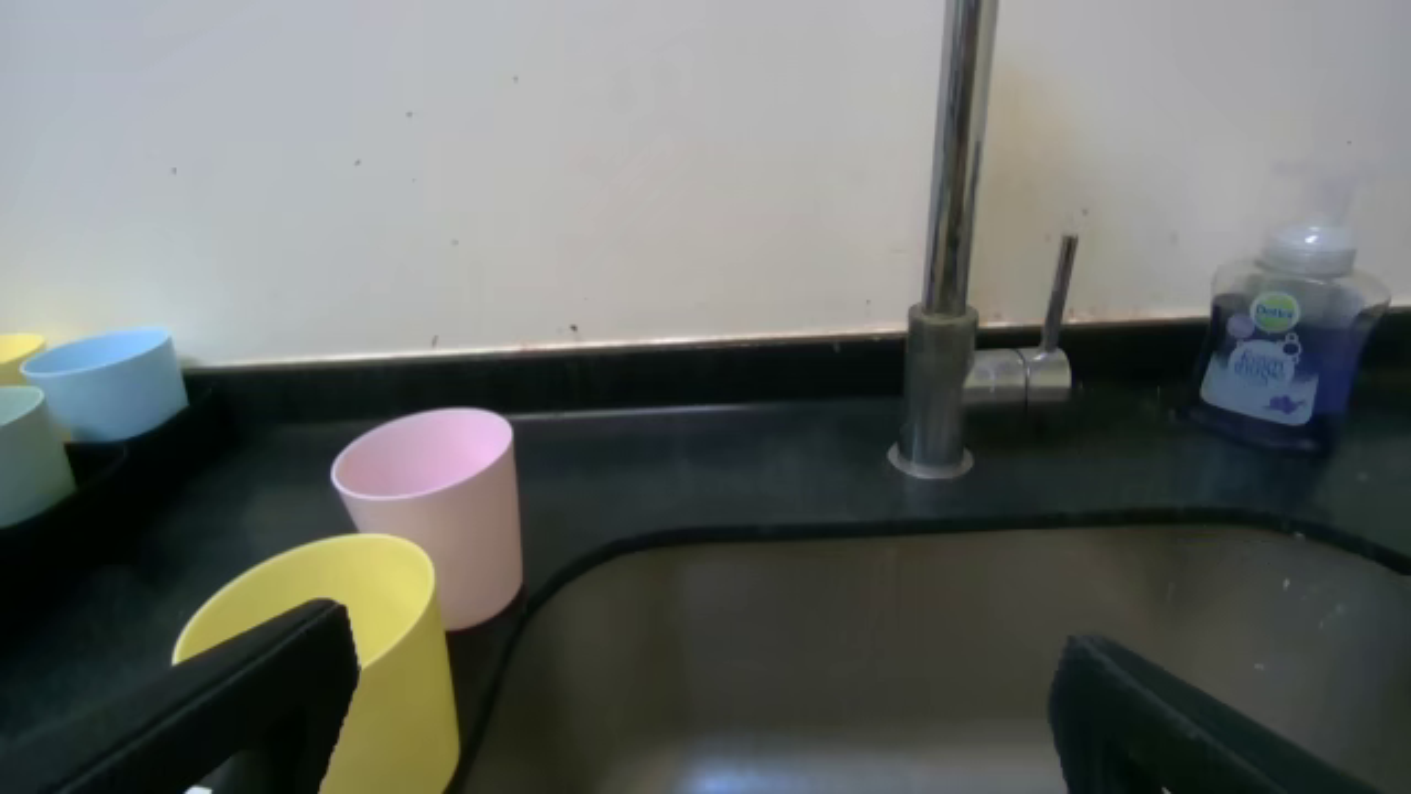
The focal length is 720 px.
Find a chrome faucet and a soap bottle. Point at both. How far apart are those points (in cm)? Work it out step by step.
Chrome faucet: at (951, 243), depth ~ 36.4 cm
Soap bottle: at (1295, 331), depth ~ 35.7 cm
Difference in the image plane ~ 17.7 cm
Depth difference = 36.4 - 35.7 = 0.7 cm
Straight-line distance = sqrt(difference in the image plane**2 + depth difference**2) = sqrt(17.7**2 + 0.7**2) = 17.7 cm
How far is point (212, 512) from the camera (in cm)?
41.2
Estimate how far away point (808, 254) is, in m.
0.499
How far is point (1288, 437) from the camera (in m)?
0.389
